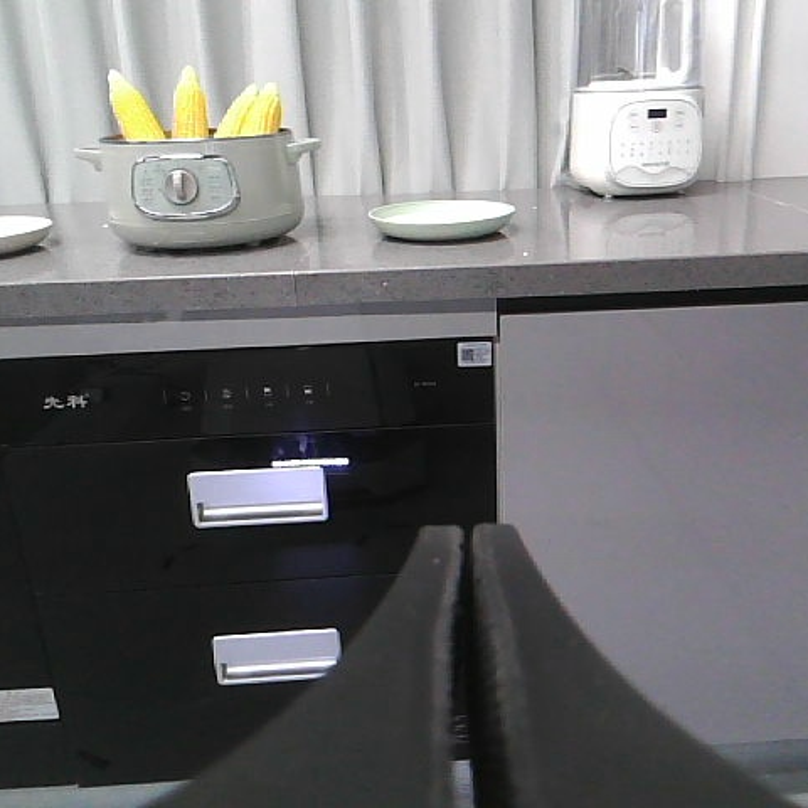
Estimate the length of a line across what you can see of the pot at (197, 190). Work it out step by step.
True span ~ 12.3 cm
Edge pixels: (196, 140), (200, 246)
Span in the image = sqrt((200 - 196)**2 + (246 - 140)**2) = 106 px
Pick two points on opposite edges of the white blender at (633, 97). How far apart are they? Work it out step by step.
True span ~ 20.2 cm
Edge pixels: (573, 97), (701, 97)
Span in the image = 701 - 573 = 128 px
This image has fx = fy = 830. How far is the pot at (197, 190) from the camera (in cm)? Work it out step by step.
Distance from the camera = focal length * true span / span in the image = 830 * 12.3 / 106 = 96.3 cm
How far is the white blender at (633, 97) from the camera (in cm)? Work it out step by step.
Distance from the camera = focal length * true span / span in the image = 830 * 20.2 / 128 = 131.0 cm
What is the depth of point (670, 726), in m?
0.071
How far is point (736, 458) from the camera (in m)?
1.038
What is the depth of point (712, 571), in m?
1.096
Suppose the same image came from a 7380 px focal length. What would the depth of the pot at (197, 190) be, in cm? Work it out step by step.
Distance from the camera = focal length * true span / span in the image = 7380 * 12.3 / 106 = 856.4 cm
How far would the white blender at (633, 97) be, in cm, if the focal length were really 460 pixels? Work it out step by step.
Distance from the camera = focal length * true span / span in the image = 460 * 20.2 / 128 = 72.6 cm
